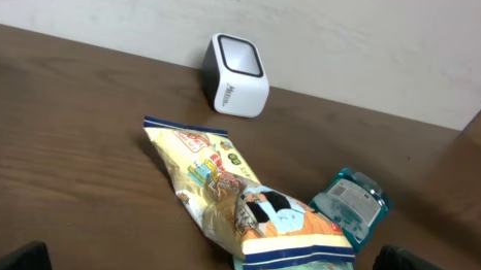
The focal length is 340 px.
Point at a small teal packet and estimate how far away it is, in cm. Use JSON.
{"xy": [355, 204], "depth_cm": 37.9}
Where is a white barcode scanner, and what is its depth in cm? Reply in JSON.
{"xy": [235, 86], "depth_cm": 49.0}
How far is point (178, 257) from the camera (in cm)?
28.7
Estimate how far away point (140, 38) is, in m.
0.567
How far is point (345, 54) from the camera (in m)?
0.690
